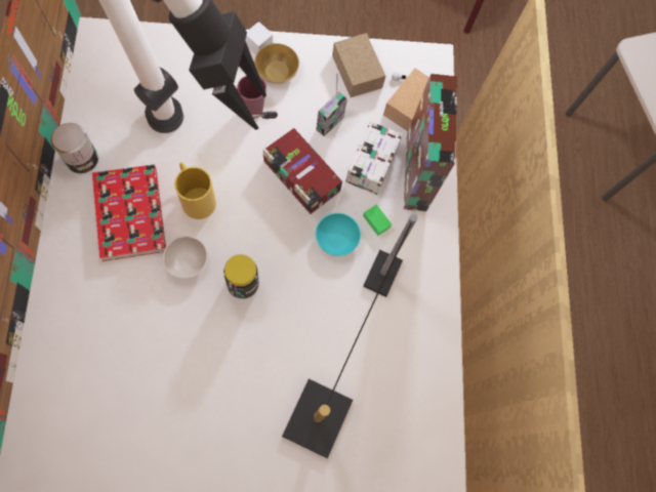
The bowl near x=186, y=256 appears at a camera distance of 4.8 feet.
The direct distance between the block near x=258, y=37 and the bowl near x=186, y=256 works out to 1.8 feet.
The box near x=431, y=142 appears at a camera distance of 4.2 feet.
